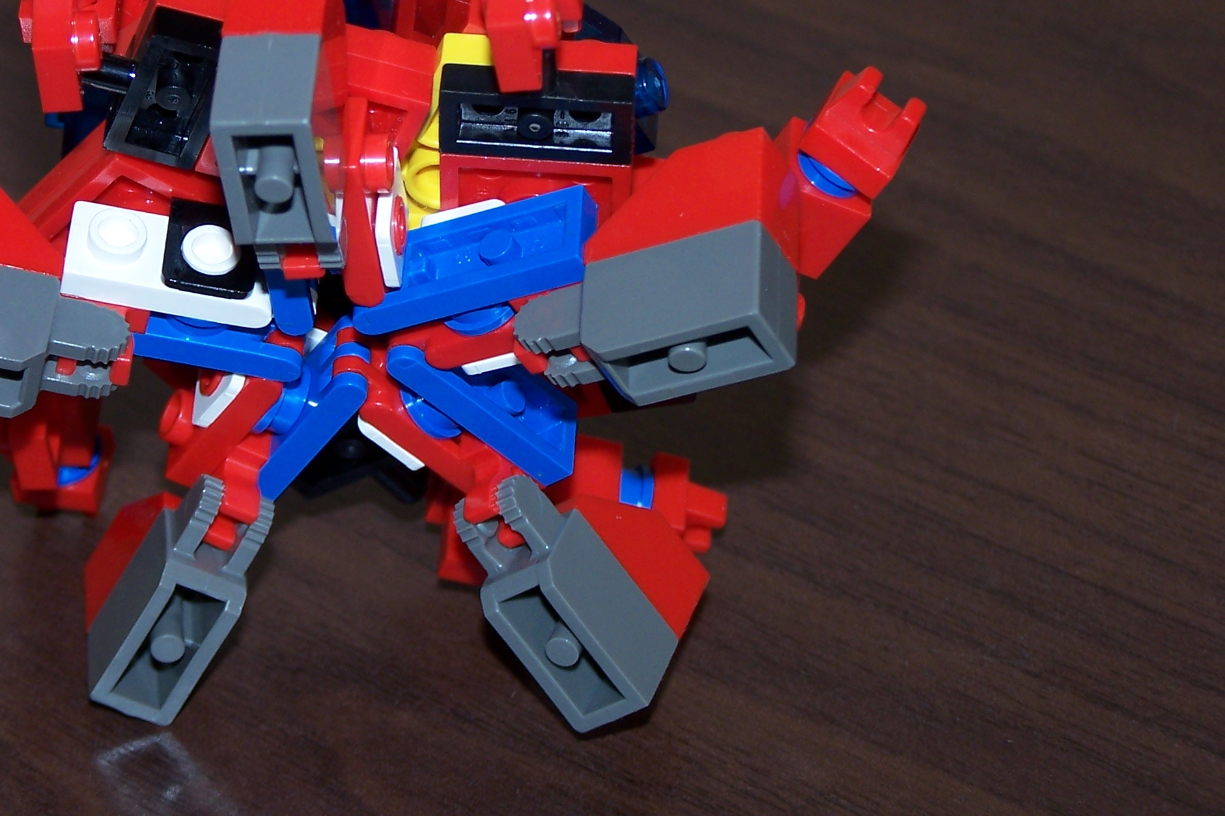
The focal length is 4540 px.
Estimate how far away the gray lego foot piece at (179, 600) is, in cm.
41.3
